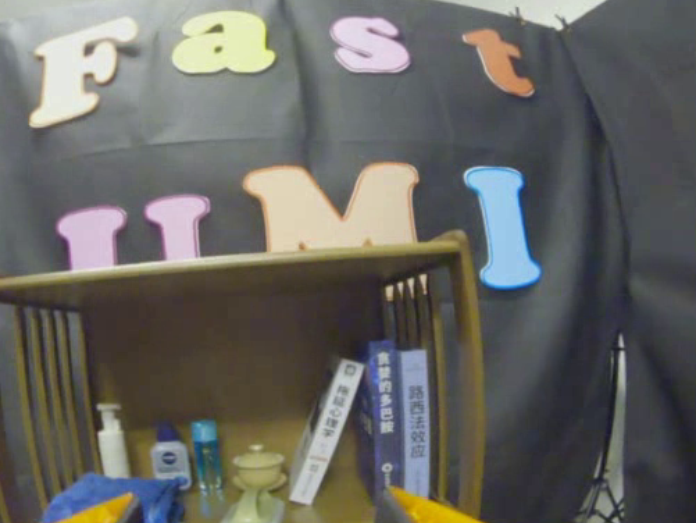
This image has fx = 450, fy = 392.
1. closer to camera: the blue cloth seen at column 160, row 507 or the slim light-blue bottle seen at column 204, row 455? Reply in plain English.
Between the blue cloth seen at column 160, row 507 and the slim light-blue bottle seen at column 204, row 455, the one closer to the camera is the blue cloth.
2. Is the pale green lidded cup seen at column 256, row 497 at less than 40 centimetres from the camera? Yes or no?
no
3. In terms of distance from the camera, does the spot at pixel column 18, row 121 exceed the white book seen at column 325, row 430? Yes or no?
yes
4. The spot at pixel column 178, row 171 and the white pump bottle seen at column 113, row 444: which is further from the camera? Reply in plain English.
Looking at the spot at pixel column 178, row 171 and the white pump bottle seen at column 113, row 444, the one further back is the spot at pixel column 178, row 171.
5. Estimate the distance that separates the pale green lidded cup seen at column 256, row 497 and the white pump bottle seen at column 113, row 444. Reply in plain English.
The real-world distance between the pale green lidded cup seen at column 256, row 497 and the white pump bottle seen at column 113, row 444 is approximately 29 centimetres.
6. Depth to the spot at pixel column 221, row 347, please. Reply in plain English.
From the lens, the spot at pixel column 221, row 347 is about 75 centimetres away.
